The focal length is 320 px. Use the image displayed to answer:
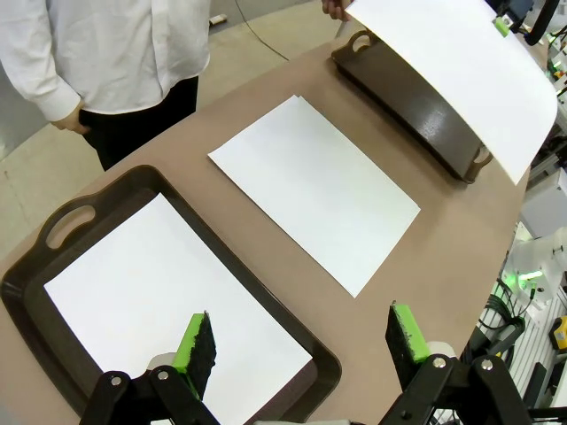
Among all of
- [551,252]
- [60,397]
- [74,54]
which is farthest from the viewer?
[551,252]

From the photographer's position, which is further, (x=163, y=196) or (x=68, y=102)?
(x=68, y=102)

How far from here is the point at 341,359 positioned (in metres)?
0.400

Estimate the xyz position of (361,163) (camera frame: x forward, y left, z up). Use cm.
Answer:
(53.4, -13.5, 8.9)

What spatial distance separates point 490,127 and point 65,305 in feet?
1.888

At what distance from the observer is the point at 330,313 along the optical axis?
0.421m

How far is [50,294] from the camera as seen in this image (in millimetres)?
328

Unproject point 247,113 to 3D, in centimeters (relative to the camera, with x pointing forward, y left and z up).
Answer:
(51.4, 5.8, 16.9)

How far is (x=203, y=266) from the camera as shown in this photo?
398 mm

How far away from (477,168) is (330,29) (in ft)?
6.757

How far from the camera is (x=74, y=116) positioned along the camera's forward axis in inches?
19.02

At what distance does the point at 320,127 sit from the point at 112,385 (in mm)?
517

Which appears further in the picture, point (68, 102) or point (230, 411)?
point (68, 102)

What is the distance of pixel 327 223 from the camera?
0.473 m

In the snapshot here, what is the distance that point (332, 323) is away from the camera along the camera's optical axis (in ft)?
1.366

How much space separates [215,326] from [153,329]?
0.254 ft

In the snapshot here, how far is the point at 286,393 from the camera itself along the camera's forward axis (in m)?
0.362

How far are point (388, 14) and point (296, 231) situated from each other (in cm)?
31.5

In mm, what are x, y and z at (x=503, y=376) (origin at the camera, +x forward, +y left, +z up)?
(75, -71, -52)

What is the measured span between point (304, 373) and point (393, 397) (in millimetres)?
149

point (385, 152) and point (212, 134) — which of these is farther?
point (385, 152)

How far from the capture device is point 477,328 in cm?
62.6

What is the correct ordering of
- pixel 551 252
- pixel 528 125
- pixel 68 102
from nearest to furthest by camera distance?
pixel 528 125 → pixel 68 102 → pixel 551 252
